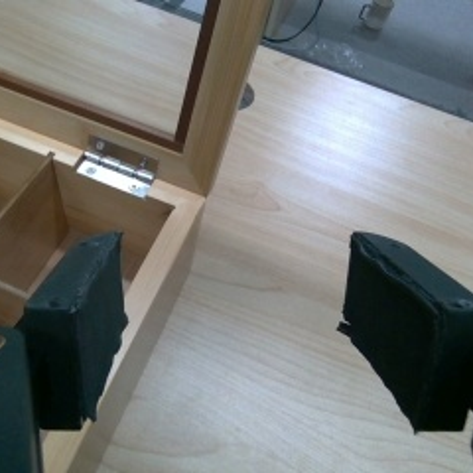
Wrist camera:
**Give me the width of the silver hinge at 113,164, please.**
It measures about 2.1 cm.

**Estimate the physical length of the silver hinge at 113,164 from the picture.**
3.7 cm or so.

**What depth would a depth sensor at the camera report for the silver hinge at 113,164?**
The silver hinge at 113,164 sits about 21.5 cm away.

